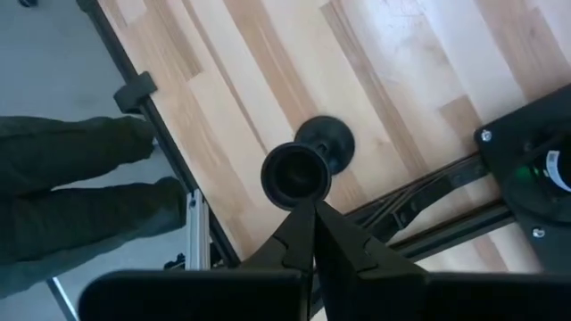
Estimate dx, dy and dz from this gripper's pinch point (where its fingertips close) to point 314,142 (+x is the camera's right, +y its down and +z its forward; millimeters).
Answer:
(20, -39, 204)

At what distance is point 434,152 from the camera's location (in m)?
0.301

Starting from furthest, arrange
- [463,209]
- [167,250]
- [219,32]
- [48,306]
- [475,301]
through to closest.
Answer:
[48,306] > [167,250] > [219,32] > [463,209] > [475,301]

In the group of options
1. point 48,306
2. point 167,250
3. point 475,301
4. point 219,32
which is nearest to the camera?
point 475,301

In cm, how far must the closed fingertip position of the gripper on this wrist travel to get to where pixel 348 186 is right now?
22.1

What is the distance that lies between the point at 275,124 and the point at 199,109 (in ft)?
0.314

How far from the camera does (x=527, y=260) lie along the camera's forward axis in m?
0.296

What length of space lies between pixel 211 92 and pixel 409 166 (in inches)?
9.41

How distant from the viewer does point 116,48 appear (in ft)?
1.191

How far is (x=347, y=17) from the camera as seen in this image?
0.994 feet

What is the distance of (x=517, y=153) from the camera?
0.874 ft

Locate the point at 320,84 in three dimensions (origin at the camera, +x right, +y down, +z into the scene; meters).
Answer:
(0.038, -0.084, 0.316)

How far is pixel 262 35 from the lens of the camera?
32.3 cm

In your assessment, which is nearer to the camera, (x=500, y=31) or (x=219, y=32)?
(x=500, y=31)

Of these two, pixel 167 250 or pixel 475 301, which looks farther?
pixel 167 250

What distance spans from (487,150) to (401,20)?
0.501 feet

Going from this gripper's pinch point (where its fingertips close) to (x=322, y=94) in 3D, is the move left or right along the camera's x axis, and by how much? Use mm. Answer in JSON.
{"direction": "right", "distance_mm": 29}

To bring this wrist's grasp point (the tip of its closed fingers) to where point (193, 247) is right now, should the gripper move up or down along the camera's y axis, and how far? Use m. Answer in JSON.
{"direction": "down", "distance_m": 0.078}

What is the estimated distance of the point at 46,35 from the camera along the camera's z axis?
4.428ft

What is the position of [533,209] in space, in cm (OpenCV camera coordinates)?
(23.1, 4.6, 26.8)

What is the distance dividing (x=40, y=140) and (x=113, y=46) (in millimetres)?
687

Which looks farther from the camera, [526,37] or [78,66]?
[78,66]

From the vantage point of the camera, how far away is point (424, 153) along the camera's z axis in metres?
0.303

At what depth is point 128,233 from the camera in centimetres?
101.9

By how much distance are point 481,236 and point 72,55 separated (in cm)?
168.5

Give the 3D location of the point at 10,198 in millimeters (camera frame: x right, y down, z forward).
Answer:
(-735, 100, 764)

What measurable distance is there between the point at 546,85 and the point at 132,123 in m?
1.236
